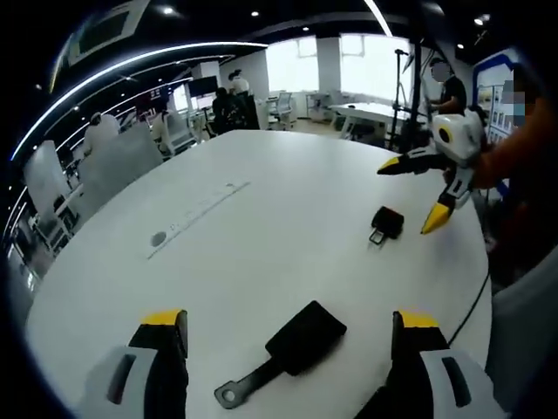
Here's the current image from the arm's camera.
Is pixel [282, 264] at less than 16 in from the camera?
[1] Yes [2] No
1

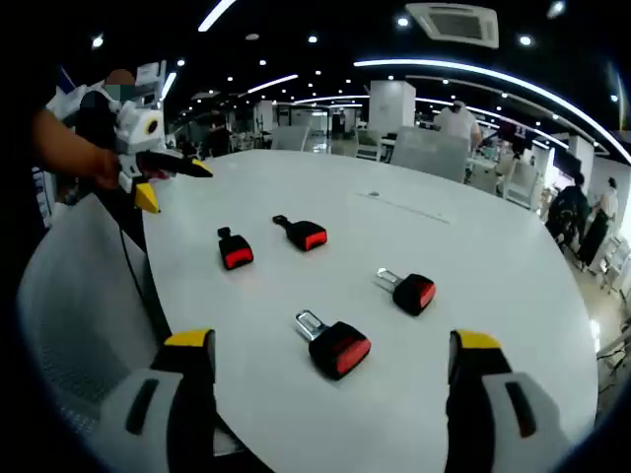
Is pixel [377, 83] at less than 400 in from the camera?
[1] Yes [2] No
1

